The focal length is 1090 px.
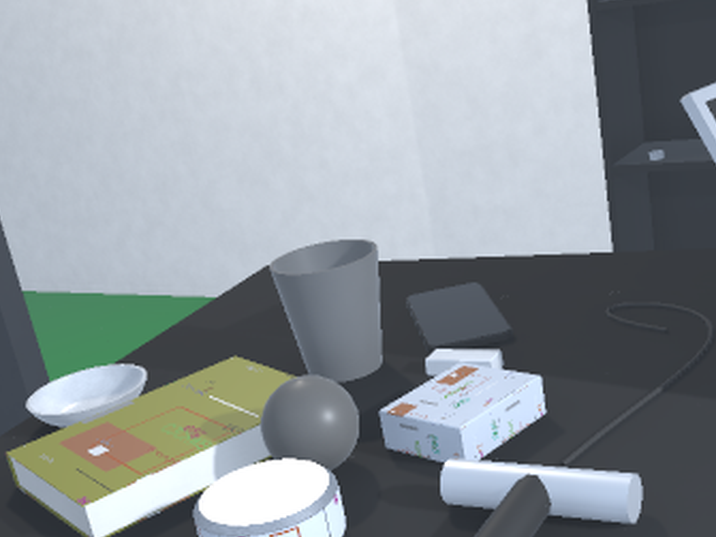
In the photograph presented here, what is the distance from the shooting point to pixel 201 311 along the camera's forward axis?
43.69 inches

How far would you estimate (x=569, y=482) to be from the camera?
1.936ft

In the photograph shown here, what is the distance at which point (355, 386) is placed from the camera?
0.843 meters

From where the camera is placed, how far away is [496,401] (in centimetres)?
69.9

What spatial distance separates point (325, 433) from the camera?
2.221 feet

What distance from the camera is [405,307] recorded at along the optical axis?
3.295ft

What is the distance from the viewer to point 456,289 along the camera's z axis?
3.274 ft

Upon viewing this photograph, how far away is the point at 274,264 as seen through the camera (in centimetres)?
86.6
